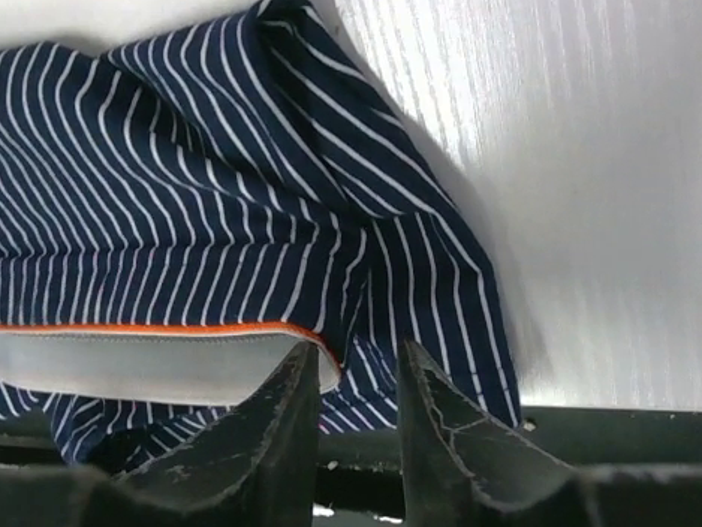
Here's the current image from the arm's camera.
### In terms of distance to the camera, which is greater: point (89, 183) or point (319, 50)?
I think point (89, 183).

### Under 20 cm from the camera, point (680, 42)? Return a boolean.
true

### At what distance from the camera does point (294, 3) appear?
14.7 cm.

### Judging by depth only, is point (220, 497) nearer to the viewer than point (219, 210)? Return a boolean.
true

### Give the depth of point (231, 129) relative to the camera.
Maybe 16.0 cm.

